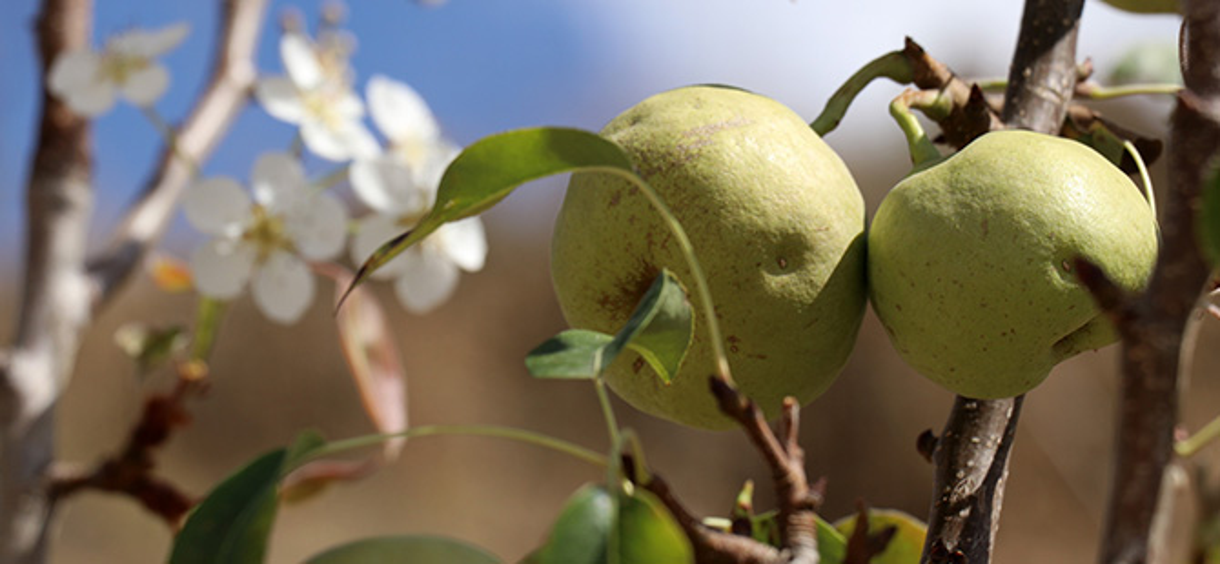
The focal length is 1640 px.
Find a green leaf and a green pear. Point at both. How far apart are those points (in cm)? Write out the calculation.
Green leaf: pixel (501, 179), depth ≈ 28.0 cm
Green pear: pixel (738, 242), depth ≈ 30.8 cm
Offset in the image plane ≈ 4.4 cm
Depth offset = 30.8 − 28.0 = 2.8 cm
Straight-line distance = √(offset in the image plane² + depth offset²) = √(4.4² + 2.8²) = 5.2 cm
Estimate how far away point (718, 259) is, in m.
0.308
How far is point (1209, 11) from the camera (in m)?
0.235
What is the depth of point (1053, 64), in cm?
34.4
